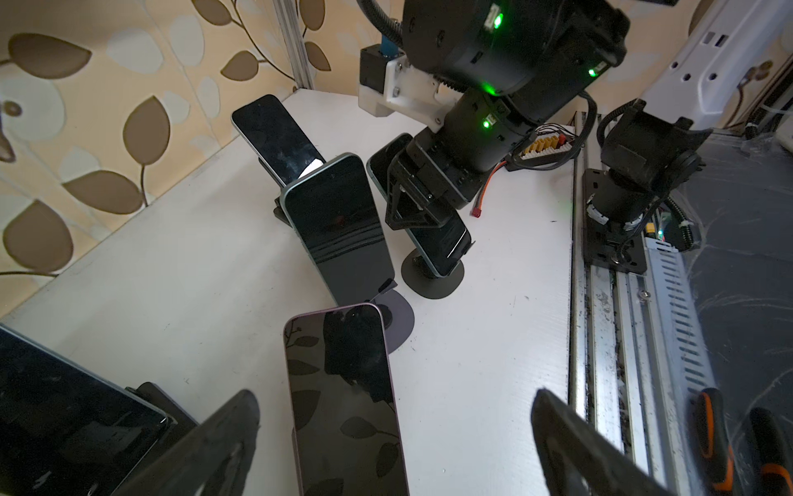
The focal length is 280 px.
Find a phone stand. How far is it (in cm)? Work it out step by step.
Position in the image: (433, 286)
Edges: (401, 268), (460, 283)
Size in the image = √((460 - 401)² + (283 - 268)²) = 61 px
True size ≈ 8.0 cm
Depth = focal length · true size / size in the image = 280 · 8.0 / 61 = 36.7 cm
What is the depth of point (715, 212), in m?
0.407
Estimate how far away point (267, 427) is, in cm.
27.9
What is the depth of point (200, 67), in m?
0.562
